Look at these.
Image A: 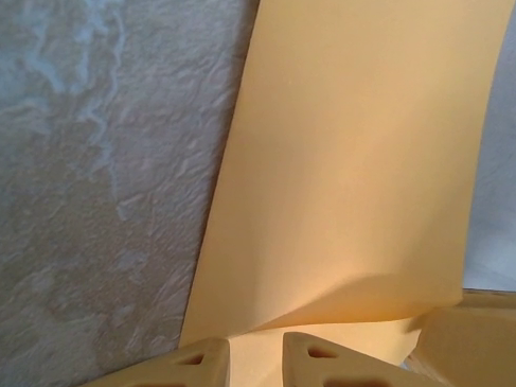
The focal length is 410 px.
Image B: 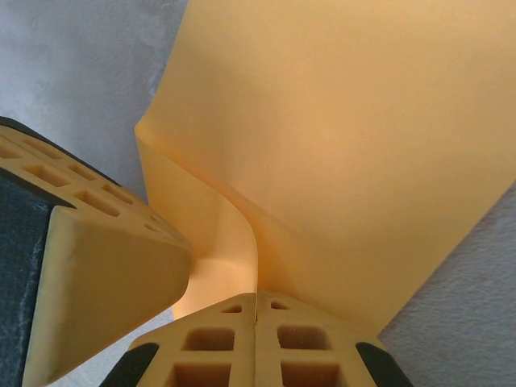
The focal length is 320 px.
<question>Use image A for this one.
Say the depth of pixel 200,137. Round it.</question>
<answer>roughly 0.07 m</answer>
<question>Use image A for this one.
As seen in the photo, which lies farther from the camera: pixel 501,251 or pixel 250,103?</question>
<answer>pixel 501,251</answer>
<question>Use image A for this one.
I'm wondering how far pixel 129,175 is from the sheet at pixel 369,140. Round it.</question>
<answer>roughly 0.06 m</answer>
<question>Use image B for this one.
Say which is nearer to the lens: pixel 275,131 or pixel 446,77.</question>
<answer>pixel 446,77</answer>
